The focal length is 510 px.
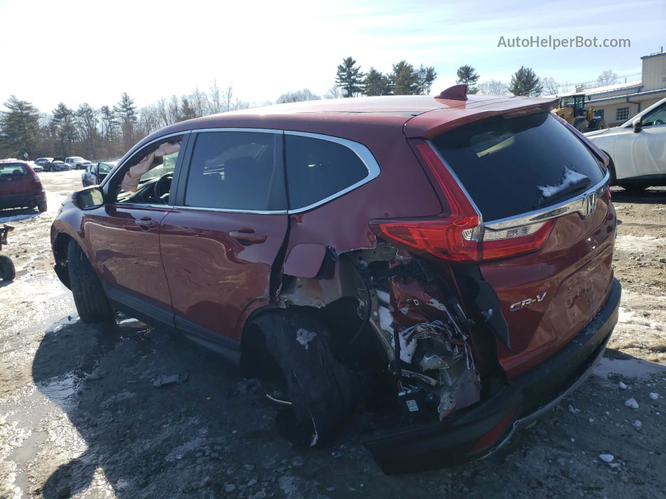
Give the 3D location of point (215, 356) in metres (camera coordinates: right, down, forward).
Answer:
(-0.78, 0.71, 3.41)

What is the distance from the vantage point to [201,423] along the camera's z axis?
131 inches

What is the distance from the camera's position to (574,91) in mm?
69688

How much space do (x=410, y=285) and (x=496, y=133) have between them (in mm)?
904

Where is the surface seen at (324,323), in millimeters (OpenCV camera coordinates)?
(-45, 408, 2846)

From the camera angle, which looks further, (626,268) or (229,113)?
(626,268)

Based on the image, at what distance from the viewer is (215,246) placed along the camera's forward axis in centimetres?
317

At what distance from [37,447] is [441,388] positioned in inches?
103

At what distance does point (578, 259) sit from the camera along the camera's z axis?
2.48m

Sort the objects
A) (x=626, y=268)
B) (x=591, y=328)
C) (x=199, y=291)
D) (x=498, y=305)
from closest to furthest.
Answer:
(x=498, y=305) → (x=591, y=328) → (x=199, y=291) → (x=626, y=268)

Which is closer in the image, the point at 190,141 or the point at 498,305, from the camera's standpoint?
the point at 498,305

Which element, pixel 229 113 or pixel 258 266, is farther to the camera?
pixel 229 113

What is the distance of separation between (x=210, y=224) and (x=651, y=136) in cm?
861

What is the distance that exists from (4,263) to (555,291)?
7.54 metres

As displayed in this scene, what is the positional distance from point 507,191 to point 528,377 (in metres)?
0.84

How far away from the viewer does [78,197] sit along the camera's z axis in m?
4.66

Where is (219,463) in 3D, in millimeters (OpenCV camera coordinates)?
(-641, 1213, 2906)

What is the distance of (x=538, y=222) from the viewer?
2268 mm

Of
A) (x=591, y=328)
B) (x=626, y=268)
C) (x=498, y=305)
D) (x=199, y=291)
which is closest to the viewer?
(x=498, y=305)

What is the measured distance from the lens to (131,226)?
4.00m

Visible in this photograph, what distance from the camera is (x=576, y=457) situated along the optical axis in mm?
2646

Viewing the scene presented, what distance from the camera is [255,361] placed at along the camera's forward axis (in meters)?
3.29

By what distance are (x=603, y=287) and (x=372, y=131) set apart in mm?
1562
